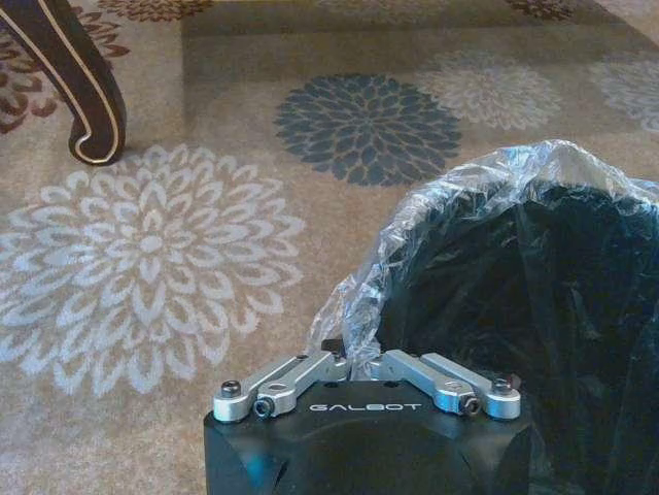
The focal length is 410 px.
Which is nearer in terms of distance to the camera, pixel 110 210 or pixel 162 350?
pixel 162 350

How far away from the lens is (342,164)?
74.7 centimetres

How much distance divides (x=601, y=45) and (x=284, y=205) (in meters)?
1.078

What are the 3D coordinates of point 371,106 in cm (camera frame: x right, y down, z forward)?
(8.5, -31.2, 86.5)

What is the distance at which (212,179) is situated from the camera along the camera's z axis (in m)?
0.697

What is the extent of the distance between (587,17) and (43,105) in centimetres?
149.9

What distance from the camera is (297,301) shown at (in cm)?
56.6

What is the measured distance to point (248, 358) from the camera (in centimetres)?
51.1

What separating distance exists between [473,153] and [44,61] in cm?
71.6

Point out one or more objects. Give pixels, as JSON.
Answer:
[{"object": "trash bin", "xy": [534, 309]}]

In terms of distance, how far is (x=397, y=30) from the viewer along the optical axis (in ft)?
3.587

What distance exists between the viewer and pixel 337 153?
30.08 inches

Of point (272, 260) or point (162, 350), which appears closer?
point (162, 350)

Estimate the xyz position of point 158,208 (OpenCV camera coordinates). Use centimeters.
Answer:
(-27.8, -7.1, 64.8)

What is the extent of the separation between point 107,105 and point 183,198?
178 mm

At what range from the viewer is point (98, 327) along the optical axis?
520 mm

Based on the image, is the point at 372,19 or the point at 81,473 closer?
the point at 81,473

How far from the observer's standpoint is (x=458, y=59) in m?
1.023
